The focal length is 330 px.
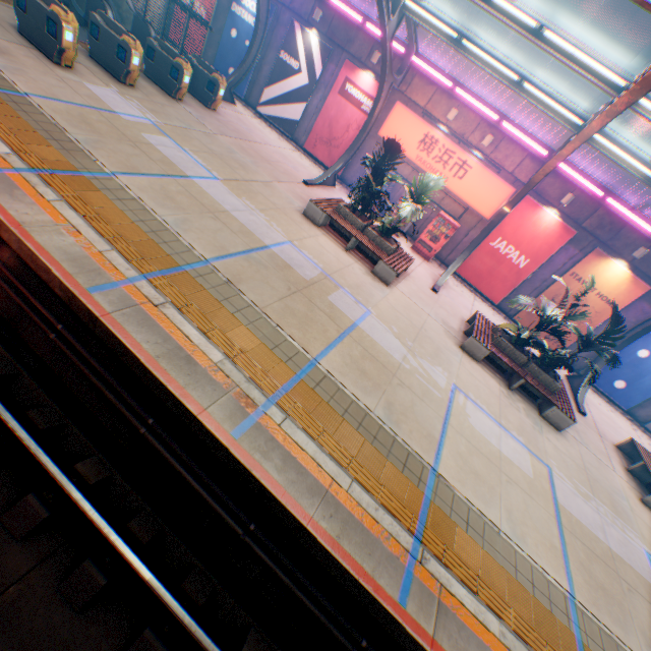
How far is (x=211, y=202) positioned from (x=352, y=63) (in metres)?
12.1

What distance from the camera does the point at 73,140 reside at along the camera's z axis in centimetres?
726

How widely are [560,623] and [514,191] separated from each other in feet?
47.4

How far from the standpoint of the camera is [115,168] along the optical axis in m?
7.32

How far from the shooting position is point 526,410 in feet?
32.7

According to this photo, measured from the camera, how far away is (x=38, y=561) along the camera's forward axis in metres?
3.57

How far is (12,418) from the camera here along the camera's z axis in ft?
13.1

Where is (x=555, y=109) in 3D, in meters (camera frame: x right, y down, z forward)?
(6.87, -6.45, 9.71)

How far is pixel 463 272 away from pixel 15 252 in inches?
637

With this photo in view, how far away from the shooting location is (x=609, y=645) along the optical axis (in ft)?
17.5

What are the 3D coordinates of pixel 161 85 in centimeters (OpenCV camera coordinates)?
(-644, -939, 1277)

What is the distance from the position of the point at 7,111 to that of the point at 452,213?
15510 mm

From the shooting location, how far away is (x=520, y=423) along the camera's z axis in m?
9.12

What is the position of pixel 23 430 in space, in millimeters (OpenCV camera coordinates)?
(-3690, 1288, 3982)

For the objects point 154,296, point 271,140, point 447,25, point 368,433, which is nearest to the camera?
point 154,296

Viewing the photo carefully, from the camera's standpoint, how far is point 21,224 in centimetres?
500

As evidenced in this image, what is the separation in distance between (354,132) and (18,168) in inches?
561

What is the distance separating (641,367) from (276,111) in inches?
849

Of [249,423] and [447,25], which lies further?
[447,25]

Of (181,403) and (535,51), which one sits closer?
(181,403)

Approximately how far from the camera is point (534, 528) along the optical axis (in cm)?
633

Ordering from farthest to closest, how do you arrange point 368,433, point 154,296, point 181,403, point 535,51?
point 535,51
point 368,433
point 154,296
point 181,403

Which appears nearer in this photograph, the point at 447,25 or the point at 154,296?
the point at 154,296
